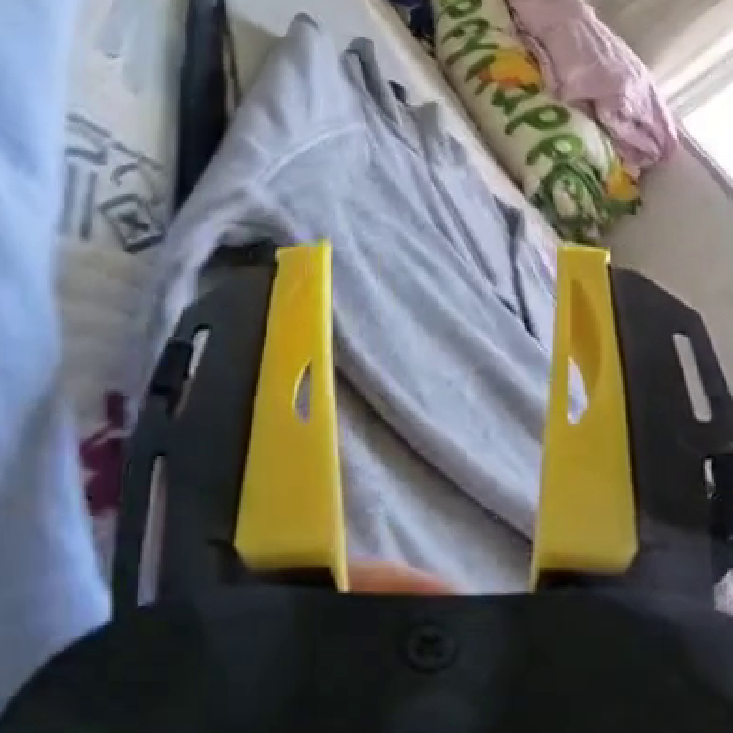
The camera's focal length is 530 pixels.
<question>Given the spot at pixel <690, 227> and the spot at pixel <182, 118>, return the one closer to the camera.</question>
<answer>spot at pixel <182, 118></answer>
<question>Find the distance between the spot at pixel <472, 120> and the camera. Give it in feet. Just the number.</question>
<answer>4.8</answer>
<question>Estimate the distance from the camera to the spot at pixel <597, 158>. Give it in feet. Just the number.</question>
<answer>4.5</answer>
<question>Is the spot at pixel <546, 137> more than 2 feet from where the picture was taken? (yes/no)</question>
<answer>yes</answer>
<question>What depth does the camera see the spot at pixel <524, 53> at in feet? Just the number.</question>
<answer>4.7</answer>
